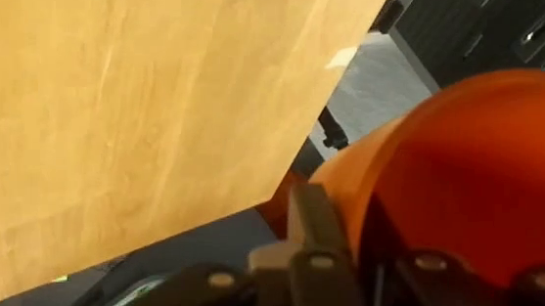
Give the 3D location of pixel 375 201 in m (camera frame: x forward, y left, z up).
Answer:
(0.157, -0.022, -0.010)

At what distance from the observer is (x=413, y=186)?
0.689ft

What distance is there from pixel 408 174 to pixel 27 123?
0.986ft

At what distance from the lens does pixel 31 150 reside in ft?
1.527

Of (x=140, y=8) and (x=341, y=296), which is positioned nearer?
(x=341, y=296)

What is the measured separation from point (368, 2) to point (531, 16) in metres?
1.212

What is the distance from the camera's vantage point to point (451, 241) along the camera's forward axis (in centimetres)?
21.0

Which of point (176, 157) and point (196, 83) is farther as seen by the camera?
point (176, 157)

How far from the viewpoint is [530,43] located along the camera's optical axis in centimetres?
163.9

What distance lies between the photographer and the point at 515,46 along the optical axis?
1.674 m

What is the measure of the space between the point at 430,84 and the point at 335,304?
185.2 centimetres

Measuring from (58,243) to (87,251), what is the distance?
0.176 ft

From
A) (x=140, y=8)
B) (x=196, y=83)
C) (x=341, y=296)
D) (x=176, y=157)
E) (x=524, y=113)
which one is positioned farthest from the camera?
(x=176, y=157)

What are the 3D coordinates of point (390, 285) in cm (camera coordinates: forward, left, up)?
(13.8, -2.2, -2.5)

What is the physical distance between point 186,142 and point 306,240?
0.441m

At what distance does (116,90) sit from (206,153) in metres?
0.164

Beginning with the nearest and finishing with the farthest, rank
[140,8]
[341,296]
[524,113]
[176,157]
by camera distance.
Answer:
[341,296]
[524,113]
[140,8]
[176,157]

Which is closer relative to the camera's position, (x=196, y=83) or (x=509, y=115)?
(x=509, y=115)

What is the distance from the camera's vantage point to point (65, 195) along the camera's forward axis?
0.543 metres

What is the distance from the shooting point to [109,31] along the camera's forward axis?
404 mm

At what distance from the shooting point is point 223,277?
0.397 ft

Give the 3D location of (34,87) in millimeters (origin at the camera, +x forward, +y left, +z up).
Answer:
(412, 140, 39)

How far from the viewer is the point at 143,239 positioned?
27.81 inches
